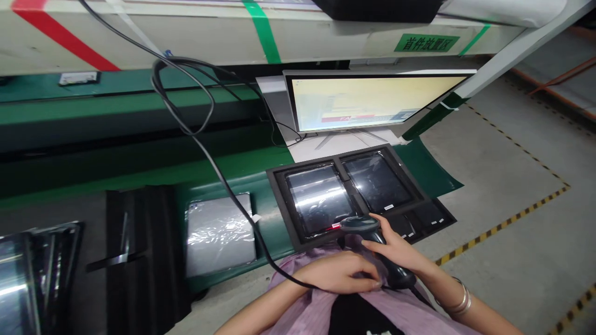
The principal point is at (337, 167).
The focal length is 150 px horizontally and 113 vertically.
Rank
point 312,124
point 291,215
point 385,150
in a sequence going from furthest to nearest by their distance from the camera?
point 385,150, point 312,124, point 291,215

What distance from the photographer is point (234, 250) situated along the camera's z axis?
0.404 m

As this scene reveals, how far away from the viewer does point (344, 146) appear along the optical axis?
600 millimetres

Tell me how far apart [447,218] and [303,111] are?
3.286ft

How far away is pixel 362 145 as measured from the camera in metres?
0.613

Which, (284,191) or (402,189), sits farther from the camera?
(402,189)

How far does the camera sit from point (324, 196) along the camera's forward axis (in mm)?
1039

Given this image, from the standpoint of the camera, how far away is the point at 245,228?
431 millimetres

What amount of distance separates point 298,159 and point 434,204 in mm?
806

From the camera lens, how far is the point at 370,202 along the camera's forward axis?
45.4 cm

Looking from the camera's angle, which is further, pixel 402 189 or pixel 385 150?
pixel 385 150

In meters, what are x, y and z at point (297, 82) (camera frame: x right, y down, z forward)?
(-0.073, -0.207, 0.271)

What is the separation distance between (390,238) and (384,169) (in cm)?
29.3

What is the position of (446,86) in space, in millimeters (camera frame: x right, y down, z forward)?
(280, -272, 376)

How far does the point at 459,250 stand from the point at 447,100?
1662 mm

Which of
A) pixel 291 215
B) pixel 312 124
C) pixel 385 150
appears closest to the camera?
pixel 291 215

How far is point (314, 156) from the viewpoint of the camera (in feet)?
1.865

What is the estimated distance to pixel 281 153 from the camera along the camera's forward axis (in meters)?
0.566

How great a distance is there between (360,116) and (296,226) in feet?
1.535

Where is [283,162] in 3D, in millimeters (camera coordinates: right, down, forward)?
(-201, -27, 558)

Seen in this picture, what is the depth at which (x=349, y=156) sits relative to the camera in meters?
0.504

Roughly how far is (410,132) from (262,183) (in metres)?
0.618
